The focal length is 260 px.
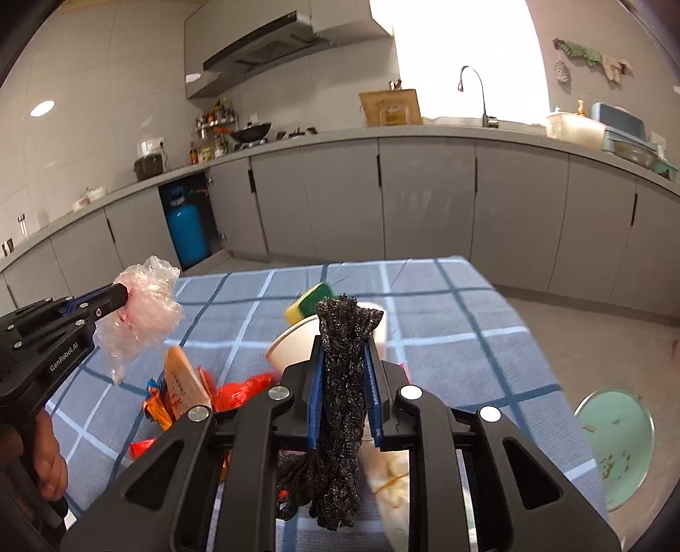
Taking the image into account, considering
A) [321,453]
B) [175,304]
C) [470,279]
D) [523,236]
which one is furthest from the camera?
[523,236]

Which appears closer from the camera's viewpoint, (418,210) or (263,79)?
(418,210)

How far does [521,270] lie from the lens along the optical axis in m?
0.999

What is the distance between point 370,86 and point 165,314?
1.794m

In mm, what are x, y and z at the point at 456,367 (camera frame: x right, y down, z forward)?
(127, 98, 258)

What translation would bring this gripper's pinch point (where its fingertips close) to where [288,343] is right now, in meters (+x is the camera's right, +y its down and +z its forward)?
(-0.044, 0.016, 0.079)

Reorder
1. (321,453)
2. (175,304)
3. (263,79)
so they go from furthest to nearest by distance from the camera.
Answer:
(263,79) > (175,304) > (321,453)

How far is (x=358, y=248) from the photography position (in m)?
1.374

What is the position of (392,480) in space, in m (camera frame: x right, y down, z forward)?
(0.032, 0.126, 0.126)

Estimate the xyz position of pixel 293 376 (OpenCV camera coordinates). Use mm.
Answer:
(-16, 33, 84)

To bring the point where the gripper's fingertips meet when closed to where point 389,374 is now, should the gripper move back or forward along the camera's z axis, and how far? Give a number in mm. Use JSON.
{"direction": "back", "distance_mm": 42}

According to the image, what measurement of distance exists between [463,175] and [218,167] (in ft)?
4.965

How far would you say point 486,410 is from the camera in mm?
61

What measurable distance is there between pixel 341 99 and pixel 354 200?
0.898 metres

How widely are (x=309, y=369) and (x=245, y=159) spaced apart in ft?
5.377

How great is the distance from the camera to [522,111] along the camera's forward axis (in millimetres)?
1017

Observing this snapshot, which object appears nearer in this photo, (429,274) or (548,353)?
(429,274)

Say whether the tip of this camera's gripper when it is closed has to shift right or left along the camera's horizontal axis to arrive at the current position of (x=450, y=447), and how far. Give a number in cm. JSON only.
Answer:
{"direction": "right", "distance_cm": 2.5}

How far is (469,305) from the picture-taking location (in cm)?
34.7

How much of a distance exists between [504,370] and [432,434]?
0.251 metres

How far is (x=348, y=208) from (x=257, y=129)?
973 mm

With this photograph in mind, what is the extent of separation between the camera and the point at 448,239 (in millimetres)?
1118

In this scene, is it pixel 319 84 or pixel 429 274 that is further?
pixel 319 84

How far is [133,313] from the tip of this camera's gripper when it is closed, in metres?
0.166

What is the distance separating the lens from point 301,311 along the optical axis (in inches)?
10.65

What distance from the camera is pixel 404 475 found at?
0.128m

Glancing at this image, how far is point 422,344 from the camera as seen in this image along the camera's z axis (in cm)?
29.9
